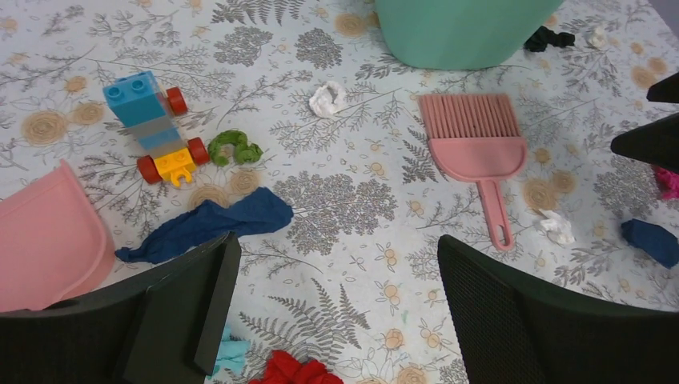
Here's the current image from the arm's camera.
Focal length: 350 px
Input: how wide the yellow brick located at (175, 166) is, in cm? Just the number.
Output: 3.1
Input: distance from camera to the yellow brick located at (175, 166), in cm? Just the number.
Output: 31.9
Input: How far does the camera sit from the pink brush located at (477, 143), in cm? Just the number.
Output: 40.1
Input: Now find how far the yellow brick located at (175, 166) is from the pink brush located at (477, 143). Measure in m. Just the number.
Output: 0.326
